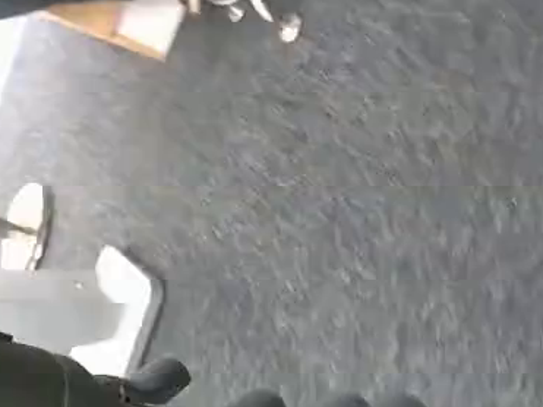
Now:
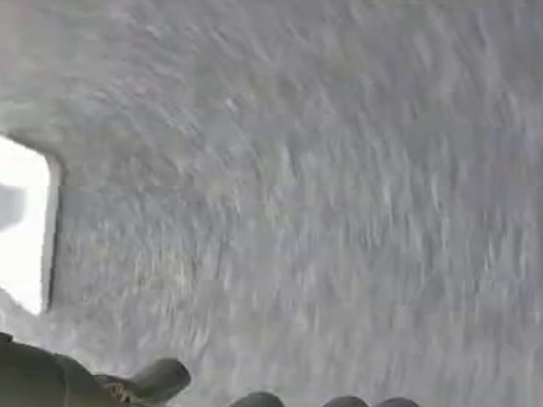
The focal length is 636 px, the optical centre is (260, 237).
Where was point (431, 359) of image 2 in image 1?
out of view
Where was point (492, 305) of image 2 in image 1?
out of view
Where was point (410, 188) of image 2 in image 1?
out of view
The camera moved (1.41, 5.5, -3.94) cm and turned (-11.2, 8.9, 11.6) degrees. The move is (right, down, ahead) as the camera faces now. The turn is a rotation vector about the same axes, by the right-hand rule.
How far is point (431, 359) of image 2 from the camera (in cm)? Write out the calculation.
Same point in image 1: out of view, so can't triangulate
Depth ~ 61.4 cm
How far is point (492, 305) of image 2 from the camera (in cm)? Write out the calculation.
Same point in image 1: out of view, so can't triangulate
Depth ~ 56.2 cm
